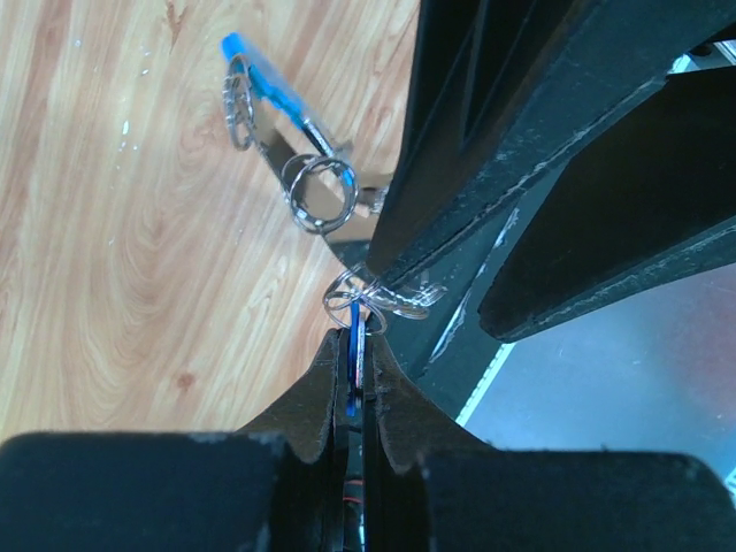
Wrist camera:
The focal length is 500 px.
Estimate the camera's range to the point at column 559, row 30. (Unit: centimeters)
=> About 6.8 centimeters.
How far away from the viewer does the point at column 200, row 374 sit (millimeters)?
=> About 399 millimeters.
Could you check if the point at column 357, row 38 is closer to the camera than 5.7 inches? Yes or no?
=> No.
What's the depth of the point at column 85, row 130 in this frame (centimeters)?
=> About 31.9 centimeters.
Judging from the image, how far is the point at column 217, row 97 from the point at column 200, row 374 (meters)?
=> About 0.214 meters.
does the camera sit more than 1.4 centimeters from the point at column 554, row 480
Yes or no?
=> Yes.
